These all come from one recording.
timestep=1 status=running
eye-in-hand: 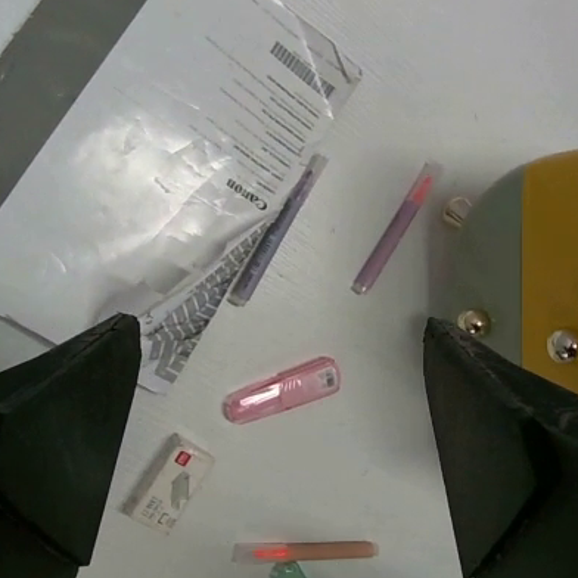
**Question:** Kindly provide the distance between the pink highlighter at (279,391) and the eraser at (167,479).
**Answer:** About 9.5 cm.

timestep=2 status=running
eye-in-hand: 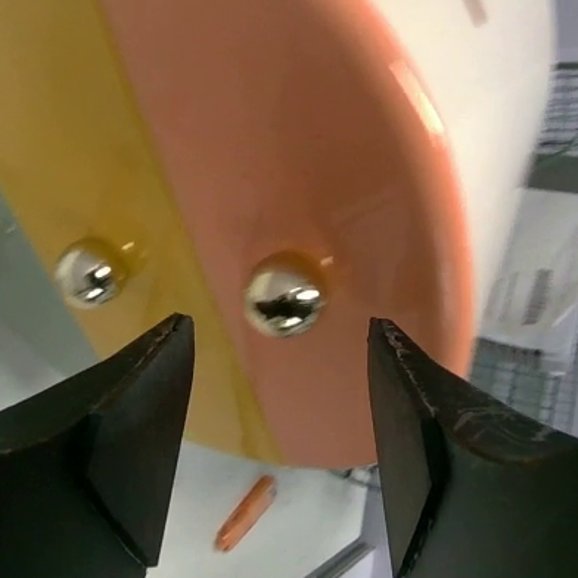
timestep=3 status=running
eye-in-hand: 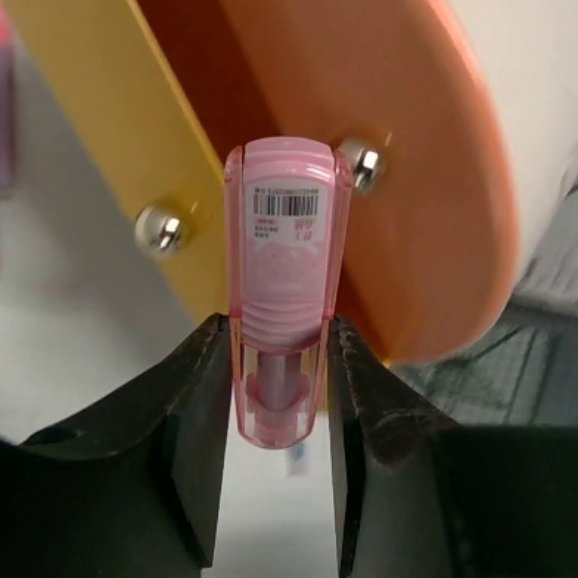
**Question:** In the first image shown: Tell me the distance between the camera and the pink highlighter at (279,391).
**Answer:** Maybe 41.1 cm.

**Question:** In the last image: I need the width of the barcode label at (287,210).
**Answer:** Maybe 1.7 cm.

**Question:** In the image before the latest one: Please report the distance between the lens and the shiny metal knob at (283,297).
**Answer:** About 15.3 cm.

